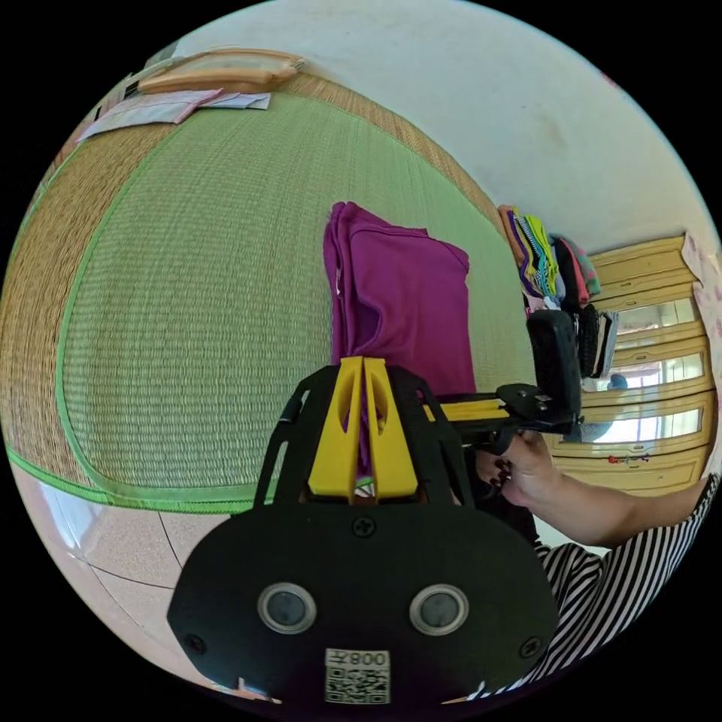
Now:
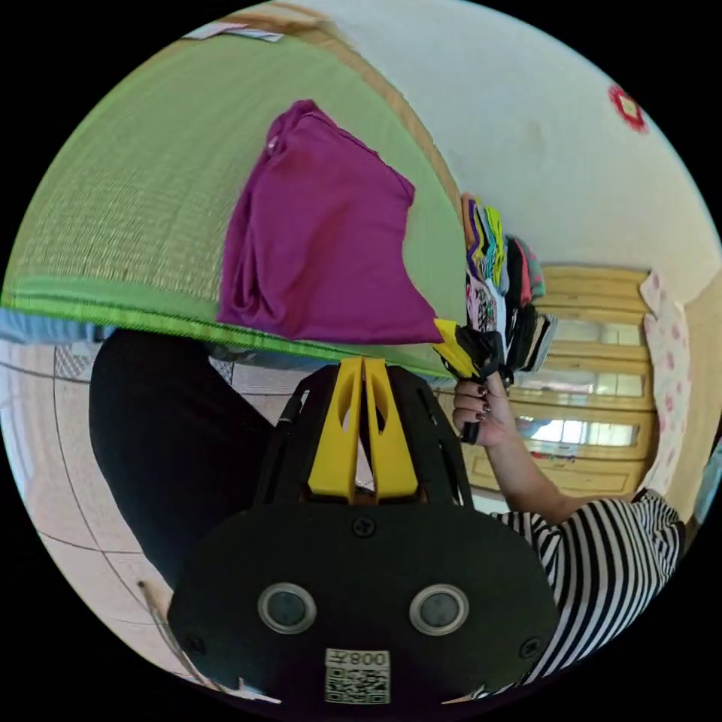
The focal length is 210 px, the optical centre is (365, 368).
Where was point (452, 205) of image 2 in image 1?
[495, 228]
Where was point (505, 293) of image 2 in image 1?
[562, 299]
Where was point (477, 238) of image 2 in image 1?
[526, 252]
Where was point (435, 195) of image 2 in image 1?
[480, 230]
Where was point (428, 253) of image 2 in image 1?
[492, 306]
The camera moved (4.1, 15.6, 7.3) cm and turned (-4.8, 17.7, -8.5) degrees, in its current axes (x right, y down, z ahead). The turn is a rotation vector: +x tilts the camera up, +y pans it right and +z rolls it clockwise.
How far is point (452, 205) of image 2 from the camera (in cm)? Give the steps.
Match in image 1: (495, 228)
Lens distortion: too large to triangulate
Depth by eye ≈ 85.5 cm
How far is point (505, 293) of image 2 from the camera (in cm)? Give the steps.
Match in image 1: (562, 299)
Lens distortion: too large to triangulate
Depth by eye ≈ 136.8 cm
